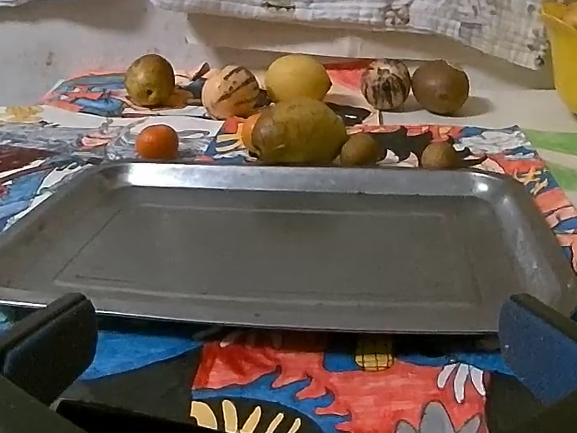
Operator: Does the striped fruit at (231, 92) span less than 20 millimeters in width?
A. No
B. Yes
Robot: A
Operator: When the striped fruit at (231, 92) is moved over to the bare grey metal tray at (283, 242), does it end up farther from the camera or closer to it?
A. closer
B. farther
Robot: A
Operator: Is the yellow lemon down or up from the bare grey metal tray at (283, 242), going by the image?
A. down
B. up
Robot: B
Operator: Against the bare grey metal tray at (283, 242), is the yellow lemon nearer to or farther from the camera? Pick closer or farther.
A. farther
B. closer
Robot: A
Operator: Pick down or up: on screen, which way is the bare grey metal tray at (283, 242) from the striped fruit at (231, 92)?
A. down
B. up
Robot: A
